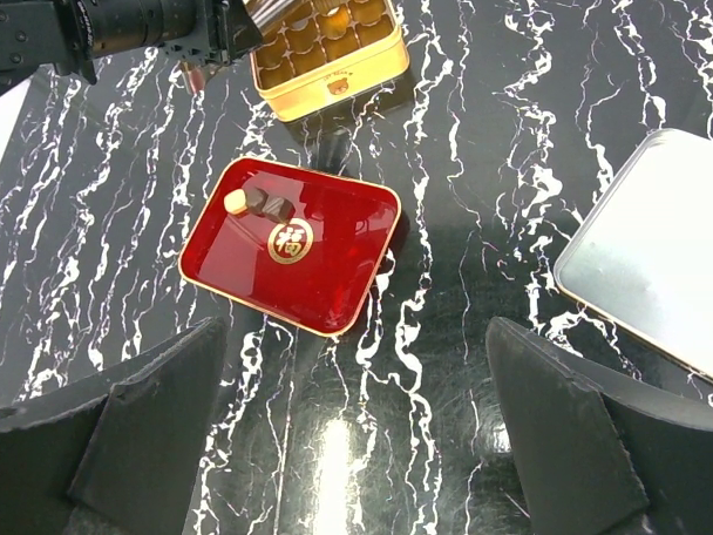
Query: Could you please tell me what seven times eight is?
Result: Fifty-six.
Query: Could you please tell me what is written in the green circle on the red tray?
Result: The circle is gold, not green; it bears the character 福.
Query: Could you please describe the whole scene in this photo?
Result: A glossy red tray with a round gold emblem sits on a dark, white-veined marble-look surface, holding a few small yellow and brown pieces. A yellow container with compartments is near the top, beside part of a robotic arm, and a silvery-white tray is on the right. Two dark gripper fingers reach in from the bottom corners.
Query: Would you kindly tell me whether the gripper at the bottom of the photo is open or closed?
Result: The gripper is open, with its two fingers spread well apart.
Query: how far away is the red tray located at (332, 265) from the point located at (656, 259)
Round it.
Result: Straight line: 30 cm.
